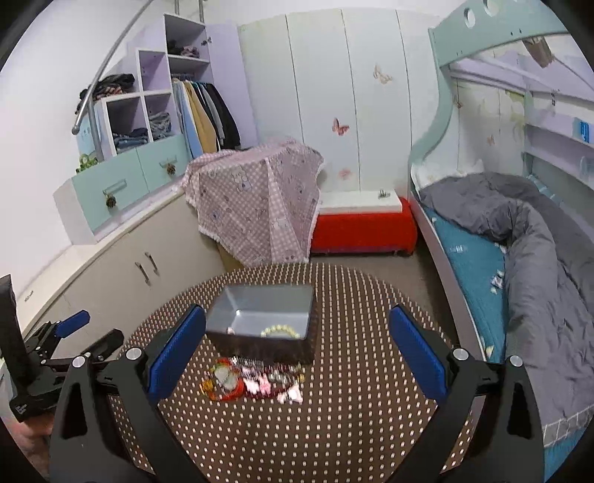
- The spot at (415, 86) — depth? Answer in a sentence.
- Relative to the camera, the spot at (415, 86) sits at a depth of 1.14 m.
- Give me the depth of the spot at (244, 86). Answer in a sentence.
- Seen from the camera, the spot at (244, 86) lies at a depth of 1.33 m.
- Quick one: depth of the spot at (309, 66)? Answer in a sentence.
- Seen from the camera, the spot at (309, 66) lies at a depth of 1.24 m.
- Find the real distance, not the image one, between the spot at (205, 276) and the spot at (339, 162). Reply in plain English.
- Straight-line distance, the spot at (205, 276) to the spot at (339, 162): 1.20 m.
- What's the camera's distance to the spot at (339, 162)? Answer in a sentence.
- The photo places the spot at (339, 162) at a depth of 1.59 m.
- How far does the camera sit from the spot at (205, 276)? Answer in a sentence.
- Measured from the camera, the spot at (205, 276) is 1.23 m away.
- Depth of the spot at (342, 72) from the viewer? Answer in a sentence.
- From the viewpoint of this photo, the spot at (342, 72) is 1.23 m away.
